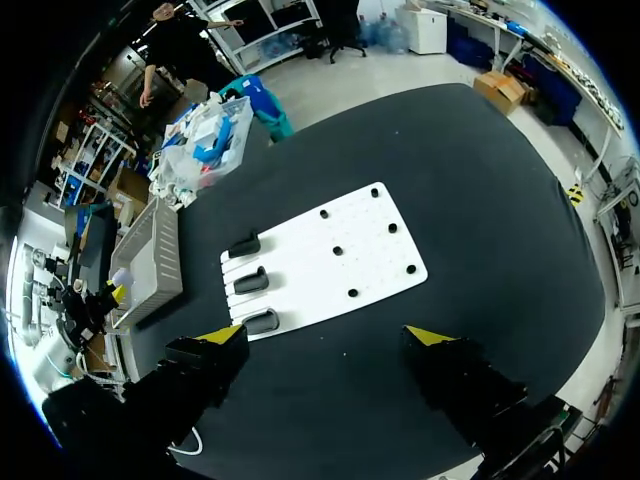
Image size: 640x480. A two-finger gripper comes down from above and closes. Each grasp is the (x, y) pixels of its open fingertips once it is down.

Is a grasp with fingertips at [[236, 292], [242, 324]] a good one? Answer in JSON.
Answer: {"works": false, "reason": "slips"}

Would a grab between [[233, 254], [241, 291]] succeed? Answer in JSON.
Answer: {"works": false, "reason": "finger_hits_object"}

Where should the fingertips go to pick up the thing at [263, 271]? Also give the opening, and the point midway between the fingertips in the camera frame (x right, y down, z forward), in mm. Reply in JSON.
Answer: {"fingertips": [[254, 269], [261, 299]], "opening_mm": 48, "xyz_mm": [-101, 50, 304]}

